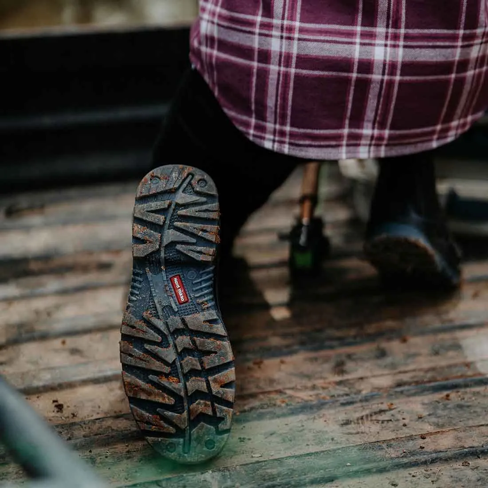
Verify: width of the black boot at pixel (411, 227) > 0.13 meters?
Answer: Nope
Need depth of the tool handle from the camera.
Answer: About 1.249 meters
For the rubber outsole at pixel (176, 319), is its width over 0.22 meters?
Answer: Nope
